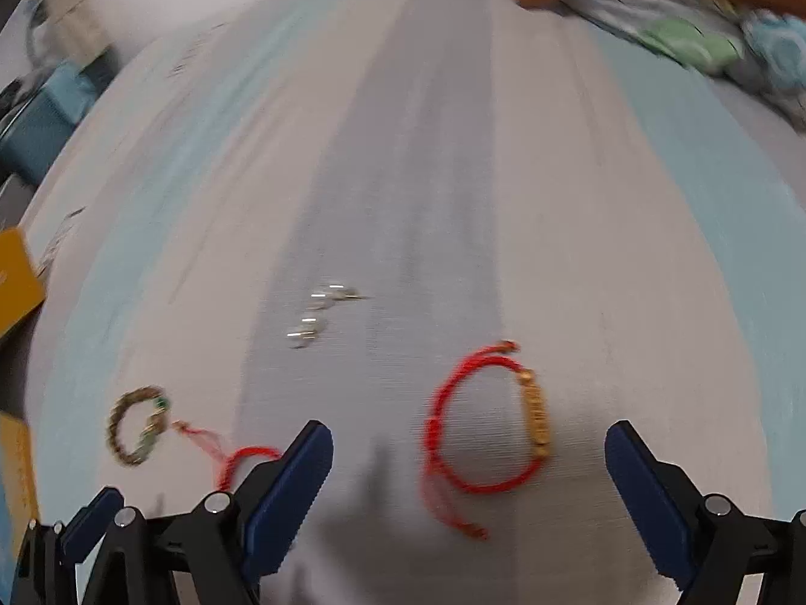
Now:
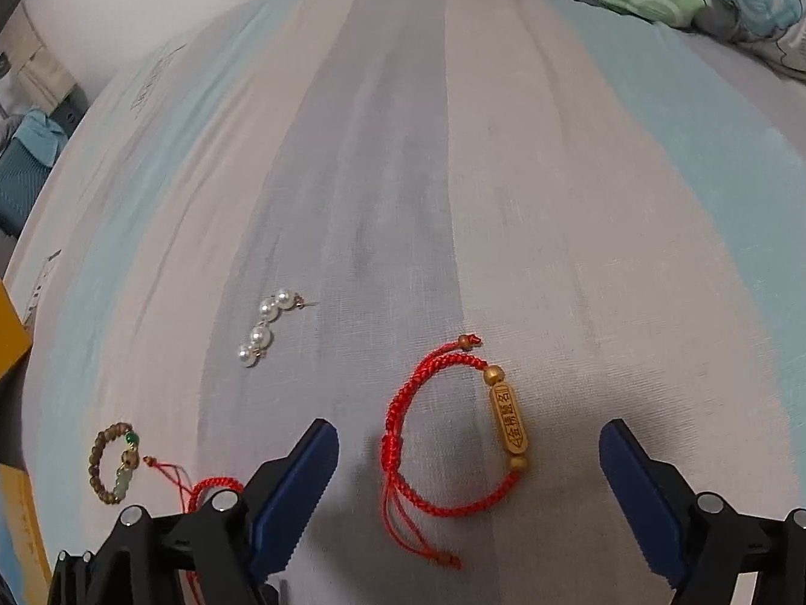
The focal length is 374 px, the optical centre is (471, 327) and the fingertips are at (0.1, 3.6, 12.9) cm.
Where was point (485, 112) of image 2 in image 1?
[528, 139]
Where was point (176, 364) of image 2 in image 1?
[218, 337]
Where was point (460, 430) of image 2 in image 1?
[494, 421]
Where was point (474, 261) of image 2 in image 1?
[514, 277]
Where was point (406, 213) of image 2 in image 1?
[453, 227]
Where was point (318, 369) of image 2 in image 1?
[368, 358]
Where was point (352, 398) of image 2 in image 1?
[398, 386]
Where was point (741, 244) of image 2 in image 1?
[740, 286]
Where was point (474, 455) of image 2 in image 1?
[505, 443]
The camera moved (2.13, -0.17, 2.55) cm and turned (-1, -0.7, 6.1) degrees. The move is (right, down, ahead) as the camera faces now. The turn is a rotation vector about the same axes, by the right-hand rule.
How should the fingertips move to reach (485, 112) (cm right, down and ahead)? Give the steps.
Match in image 1: (528, 139)
Lens distortion: too large to triangulate
Depth by eye ≈ 23.1 cm
Right of the camera ≈ 1.0 cm
Down from the camera ≈ -15.1 cm
From the fingertips = (right, down, depth) − fingertips = (1.0, -15.1, 23.1) − (0.1, 3.6, 12.9) = (0.9, -18.7, 10.2) cm
Is that point where the fingertips would close? no
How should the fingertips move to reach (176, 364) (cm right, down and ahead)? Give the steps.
Match in image 1: (218, 337)
Lens distortion: too large to triangulate
Depth by eye ≈ 17.0 cm
Right of the camera ≈ -17.5 cm
Down from the camera ≈ 2.2 cm
From the fingertips = (right, down, depth) − fingertips = (-17.5, 2.2, 17.0) − (0.1, 3.6, 12.9) = (-17.6, -1.4, 4.1) cm
Is that point where the fingertips would close? no
